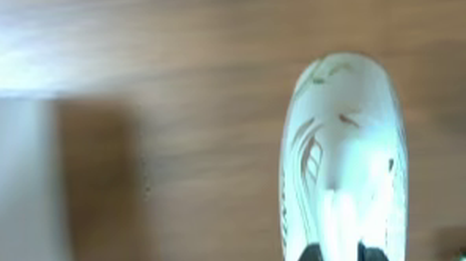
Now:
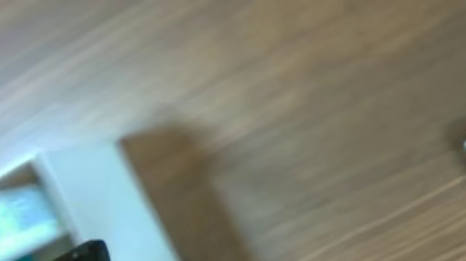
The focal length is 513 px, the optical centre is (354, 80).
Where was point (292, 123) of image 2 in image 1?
[263, 157]
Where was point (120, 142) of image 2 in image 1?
[51, 100]
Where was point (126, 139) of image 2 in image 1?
[59, 99]
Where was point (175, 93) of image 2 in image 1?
[137, 67]
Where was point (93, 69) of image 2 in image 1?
out of view
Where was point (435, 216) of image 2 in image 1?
out of view
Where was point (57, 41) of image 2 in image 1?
out of view
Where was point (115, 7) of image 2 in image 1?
out of view
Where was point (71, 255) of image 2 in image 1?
on the gripper
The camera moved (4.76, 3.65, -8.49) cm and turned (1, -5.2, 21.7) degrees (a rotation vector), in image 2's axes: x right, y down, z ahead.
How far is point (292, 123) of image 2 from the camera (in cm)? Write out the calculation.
Same point in image 1: (263, 157)
Lens distortion: small
Without the rotation = (263, 157) rotated by (-1, 5.2, -21.7) degrees = (345, 185)
Parallax in y = 185 - 123 = 62 px
Pixels from centre = 185 - 80 = 105 px
Depth = (focal length * move down - pixels from centre * move ahead) / parallax = (513 * 3.65 - 105 * (-8.49)) / 62 = (1872.45 - (-891.45)) / 62 = 2763.9 / 62 = 44.6 cm
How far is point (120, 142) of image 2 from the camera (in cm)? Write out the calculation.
Same point in image 1: (51, 100)
Lens distortion: small
Without the rotation = (51, 100) rotated by (-1, 5.2, -21.7) degrees = (138, 205)
Parallax in y = 205 - 142 = 63 px
Pixels from centre = 205 - 80 = 125 px
Depth = (focal length * move down - pixels from centre * move ahead) / parallax = (513 * 3.65 - 125 * (-8.49)) / 63 = (1872.45 - (-1061.25)) / 63 = 2933.7 / 63 = 46.6 cm
